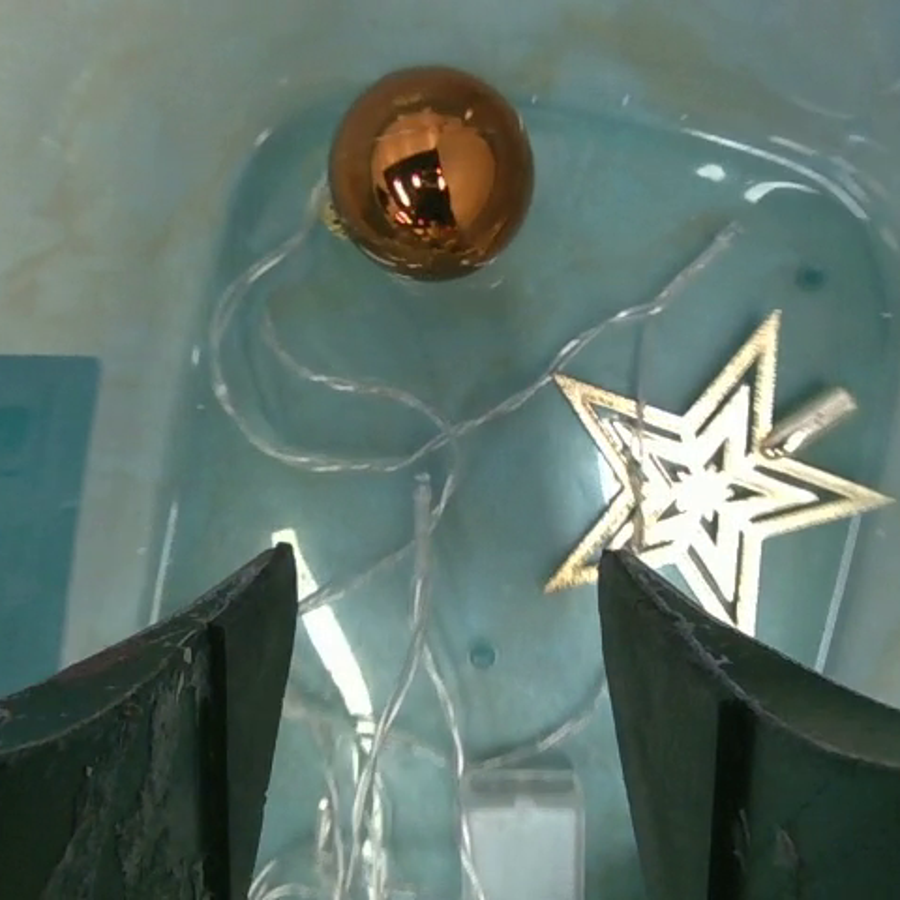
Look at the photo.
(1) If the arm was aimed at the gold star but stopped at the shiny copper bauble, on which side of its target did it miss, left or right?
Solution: left
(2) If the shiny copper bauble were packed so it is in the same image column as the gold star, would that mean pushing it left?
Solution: no
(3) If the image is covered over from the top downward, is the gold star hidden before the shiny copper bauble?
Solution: no
